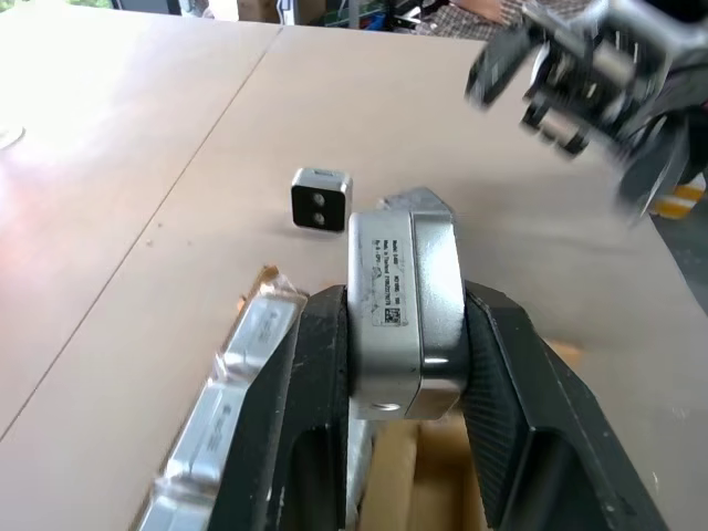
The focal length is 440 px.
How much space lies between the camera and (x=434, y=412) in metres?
0.088

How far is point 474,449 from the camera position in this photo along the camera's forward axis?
0.245 ft

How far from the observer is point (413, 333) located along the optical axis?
7.9cm

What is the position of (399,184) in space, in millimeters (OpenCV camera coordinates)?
(36, -67, 352)

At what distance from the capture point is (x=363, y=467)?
0.515ft

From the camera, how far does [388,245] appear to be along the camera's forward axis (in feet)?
0.293

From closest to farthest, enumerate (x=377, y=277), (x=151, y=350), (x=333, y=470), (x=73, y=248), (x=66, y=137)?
(x=333, y=470), (x=377, y=277), (x=151, y=350), (x=73, y=248), (x=66, y=137)

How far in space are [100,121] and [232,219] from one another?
0.679 ft

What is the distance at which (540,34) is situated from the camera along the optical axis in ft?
0.656

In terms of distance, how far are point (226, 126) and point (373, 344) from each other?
1.259 feet

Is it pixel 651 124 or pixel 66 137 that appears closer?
pixel 651 124

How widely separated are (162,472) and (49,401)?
0.100 m

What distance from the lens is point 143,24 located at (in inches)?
23.28

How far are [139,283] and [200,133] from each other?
0.611 ft

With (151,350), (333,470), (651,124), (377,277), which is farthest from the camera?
(151,350)

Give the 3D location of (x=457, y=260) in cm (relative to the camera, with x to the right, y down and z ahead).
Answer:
(2.1, -0.1, 8.8)

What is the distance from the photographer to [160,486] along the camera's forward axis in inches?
6.03

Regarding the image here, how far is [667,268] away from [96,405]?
363 mm

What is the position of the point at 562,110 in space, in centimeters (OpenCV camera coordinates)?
(10.5, -8.0, 21.9)

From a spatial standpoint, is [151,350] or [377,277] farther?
[151,350]

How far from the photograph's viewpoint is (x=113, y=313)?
0.831 ft

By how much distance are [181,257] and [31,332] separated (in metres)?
0.093

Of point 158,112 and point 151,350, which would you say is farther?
point 158,112
